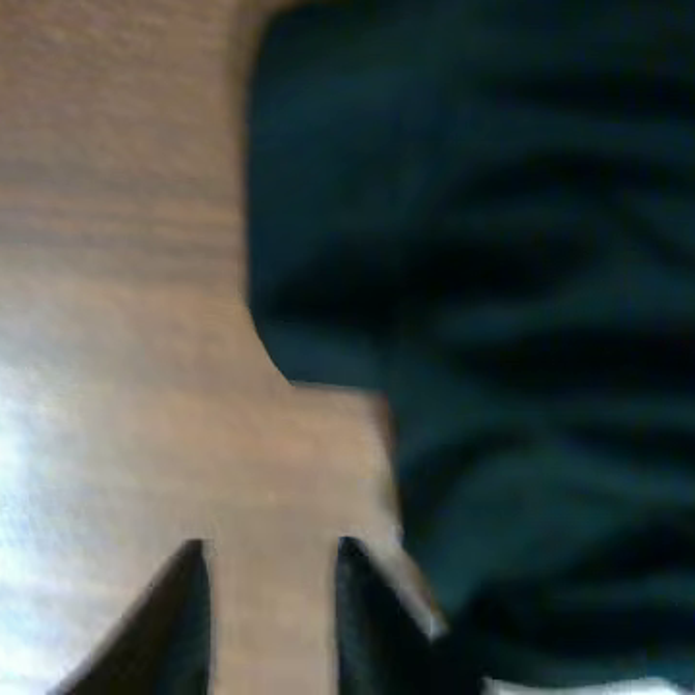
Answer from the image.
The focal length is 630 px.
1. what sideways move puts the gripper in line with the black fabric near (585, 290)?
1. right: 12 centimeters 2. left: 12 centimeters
1
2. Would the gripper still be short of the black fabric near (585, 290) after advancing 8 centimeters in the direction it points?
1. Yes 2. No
1
